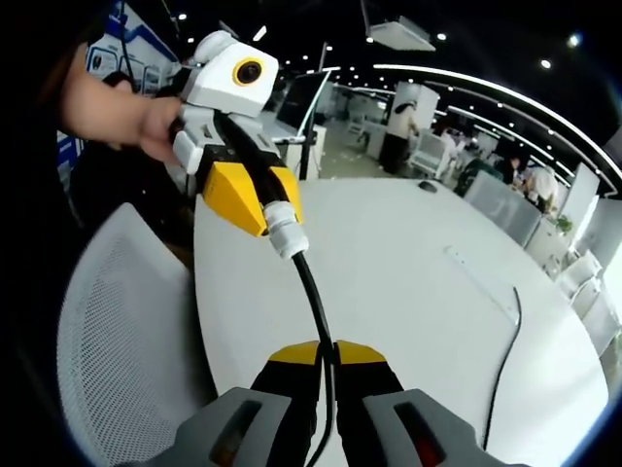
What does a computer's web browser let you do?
A web browser lets you open and view websites.
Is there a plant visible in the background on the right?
Yes, a small green one.
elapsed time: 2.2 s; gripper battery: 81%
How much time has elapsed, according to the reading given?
The elapsed time is 2.2 s.
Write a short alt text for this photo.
Two yellow-tipped grippers hold a black cable over a white table in a busy office.
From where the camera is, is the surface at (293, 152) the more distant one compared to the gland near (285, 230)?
Yes.
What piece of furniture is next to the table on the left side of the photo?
A mesh-backed chair.
